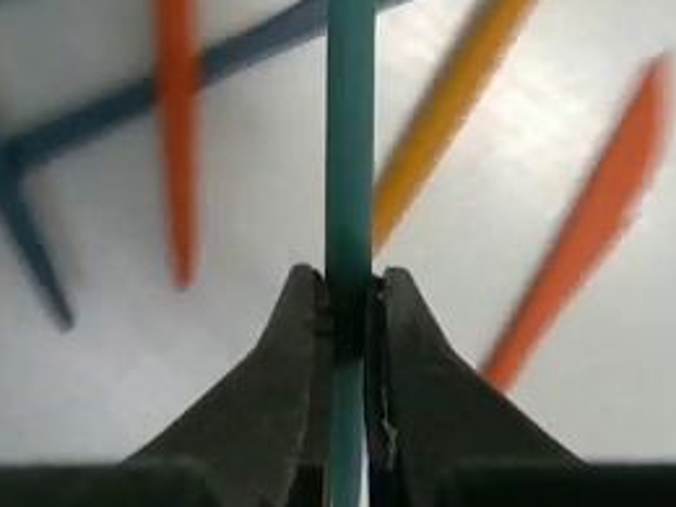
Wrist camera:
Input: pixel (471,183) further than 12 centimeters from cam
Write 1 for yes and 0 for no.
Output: 1
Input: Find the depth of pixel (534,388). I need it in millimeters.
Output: 255
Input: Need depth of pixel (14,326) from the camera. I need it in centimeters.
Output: 23.4
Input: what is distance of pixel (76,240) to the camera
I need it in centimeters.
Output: 23.0
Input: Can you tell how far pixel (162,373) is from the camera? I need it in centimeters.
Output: 24.2
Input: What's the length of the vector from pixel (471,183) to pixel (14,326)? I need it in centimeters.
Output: 10.8
